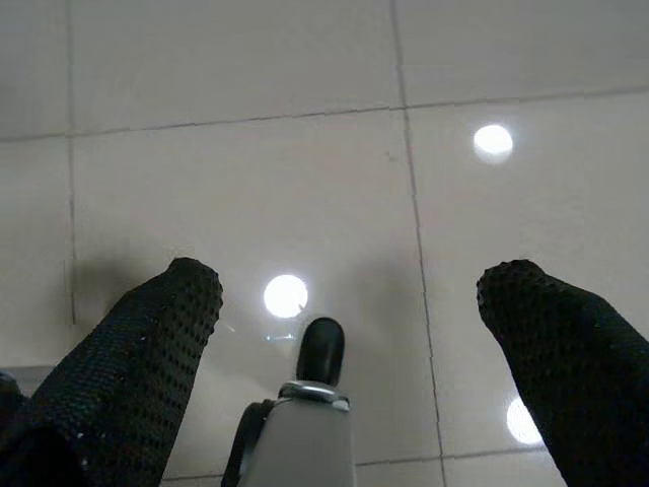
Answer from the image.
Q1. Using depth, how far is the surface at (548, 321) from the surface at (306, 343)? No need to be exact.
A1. ~0.54 m

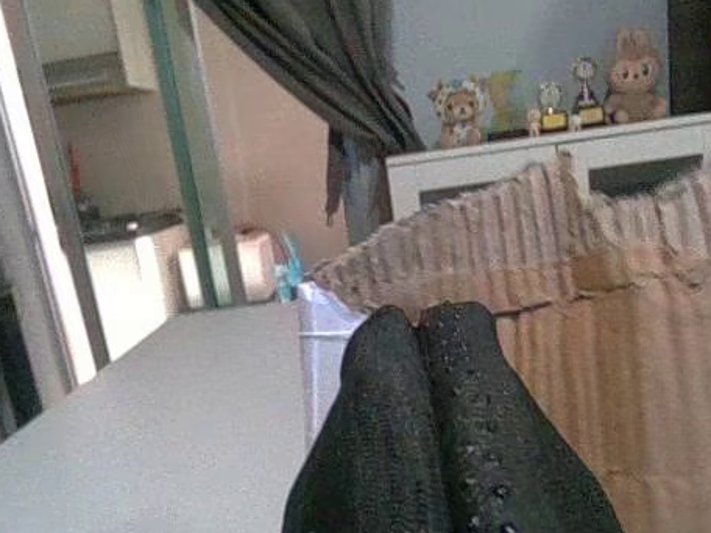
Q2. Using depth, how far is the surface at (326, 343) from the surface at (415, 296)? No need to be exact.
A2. ~0.02 m

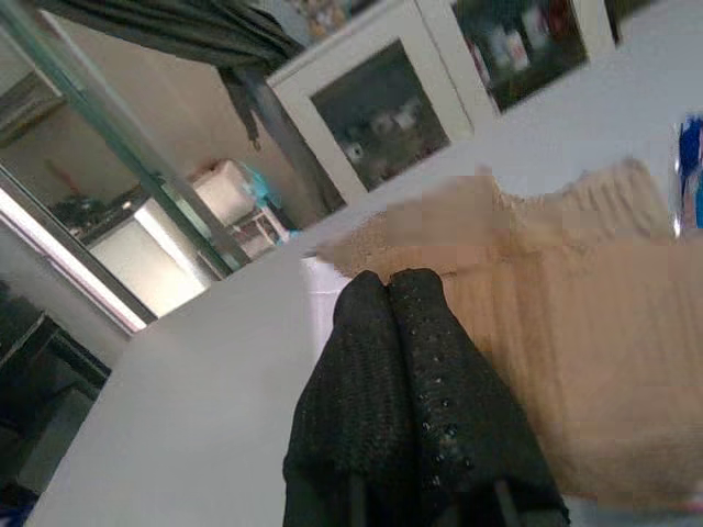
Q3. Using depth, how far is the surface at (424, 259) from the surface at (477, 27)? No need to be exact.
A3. ~0.99 m

